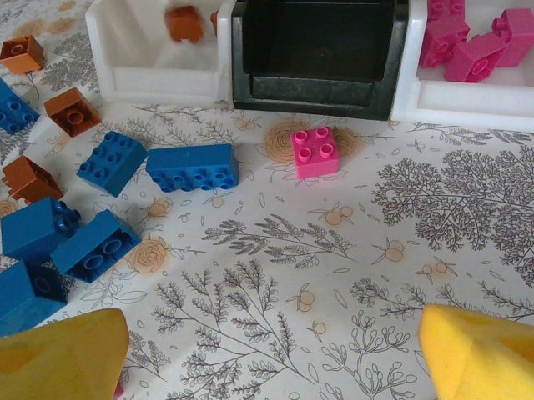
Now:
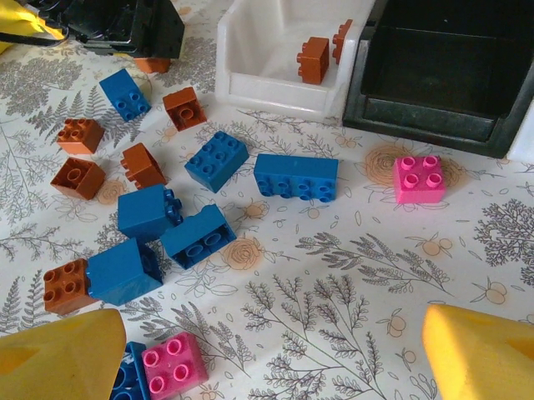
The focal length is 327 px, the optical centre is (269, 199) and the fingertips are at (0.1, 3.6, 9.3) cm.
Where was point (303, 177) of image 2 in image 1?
[197, 167]
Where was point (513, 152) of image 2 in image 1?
[394, 112]
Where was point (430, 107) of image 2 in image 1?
[312, 78]
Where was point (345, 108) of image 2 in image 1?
[233, 90]
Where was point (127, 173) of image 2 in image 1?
[10, 191]
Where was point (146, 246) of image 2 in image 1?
[43, 266]
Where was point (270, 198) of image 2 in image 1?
[172, 194]
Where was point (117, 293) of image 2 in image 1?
[17, 321]
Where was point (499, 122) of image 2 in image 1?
[376, 85]
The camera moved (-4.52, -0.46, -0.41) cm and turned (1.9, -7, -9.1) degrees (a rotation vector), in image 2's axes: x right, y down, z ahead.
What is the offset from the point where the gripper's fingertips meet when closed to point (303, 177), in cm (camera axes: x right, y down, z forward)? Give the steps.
Match in image 1: (197, 167)
Lens distortion: small
Without the rotation = (197, 167) rotated by (-1.9, 7, 9.1) degrees = (243, 171)
Shift in x = 243 − 303 = -60 px
Pixels from centre = 243 − 269 = -26 px
Depth = (focal length × move right − pixels from centre × move ahead) / shift = (327 × (-4.52) − (-26) × (-0.41)) / (-60) = (-1478.04 − 10.66) / (-60) = -1488.7 / (-60) = 24.8 cm
Right of the camera = (x − centre x) × depth / focal length = (303 − 269) × 24.8 / 327 = 2.6 cm
Down from the camera = (y − centre y) × depth / focal length = (177 − 199) × 24.8 / 327 = -1.7 cm
Offset = (right, down, depth) − fingertips = (2.6, -1.7, 24.8) − (0.1, 3.6, 9.3) = (2.5, -5.3, 15.5) cm
Between the fingers? no
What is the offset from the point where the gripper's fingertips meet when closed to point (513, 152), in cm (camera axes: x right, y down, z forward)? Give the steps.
Match in image 1: (394, 112)
Lens distortion: small
Without the rotation = (394, 112) rotated by (-1.9, 7, 9.1) degrees = (453, 144)
Shift in x = 453 − 513 = -60 px
Pixels from centre = 453 − 269 = 184 px
Depth = (focal length × move right − pixels from centre × move ahead) / shift = (327 × (-4.52) − 184 × (-0.41)) / (-60) = (-1478.04 − (-75.44)) / (-60) = -1402.6 / (-60) = 23.4 cm
Right of the camera ≈ 17.8 cm
Down from the camera ≈ -3.5 cm
Offset = (right, down, depth) − fingertips = (17.8, -3.5, 23.4) − (0.1, 3.6, 9.3) = (17.7, -7.1, 14.1) cm
Between the fingers? no
